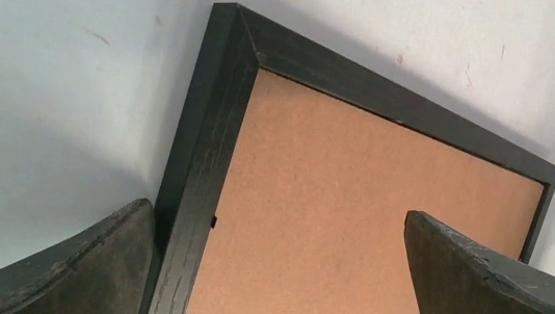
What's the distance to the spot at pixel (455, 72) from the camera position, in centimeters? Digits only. 25.1
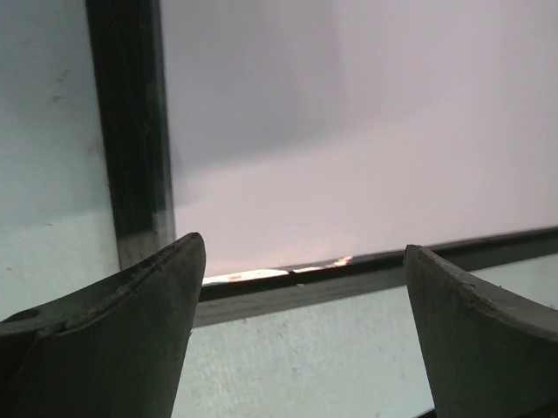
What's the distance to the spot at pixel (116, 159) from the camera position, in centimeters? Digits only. 15.8
